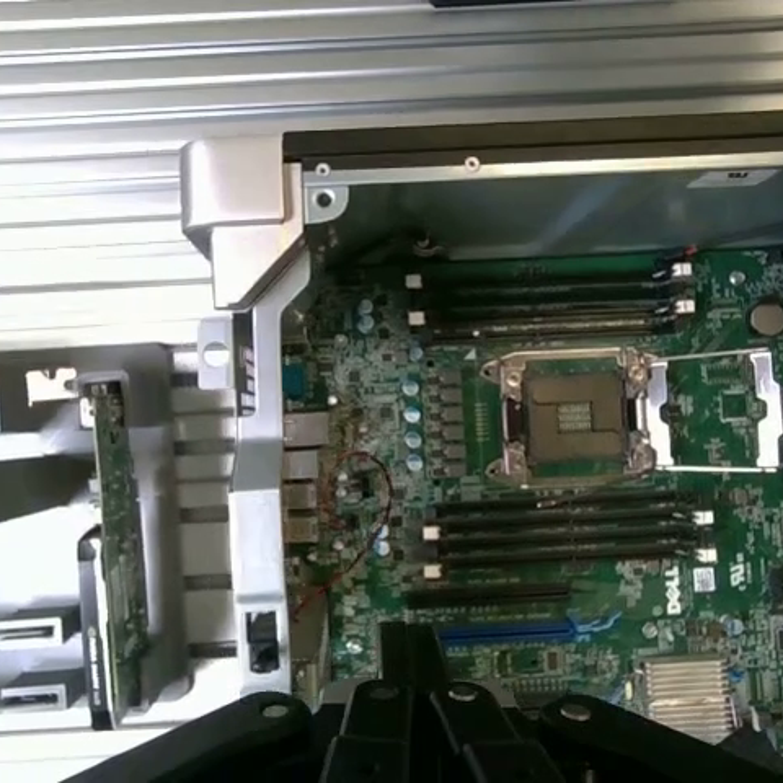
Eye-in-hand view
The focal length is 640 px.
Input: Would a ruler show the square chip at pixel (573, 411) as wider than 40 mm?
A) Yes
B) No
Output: A
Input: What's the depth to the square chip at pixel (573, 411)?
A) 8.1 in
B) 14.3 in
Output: B
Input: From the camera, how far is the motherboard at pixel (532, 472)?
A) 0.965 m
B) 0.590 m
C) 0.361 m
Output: C
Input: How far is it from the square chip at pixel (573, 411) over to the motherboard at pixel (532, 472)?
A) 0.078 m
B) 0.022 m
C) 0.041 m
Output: C
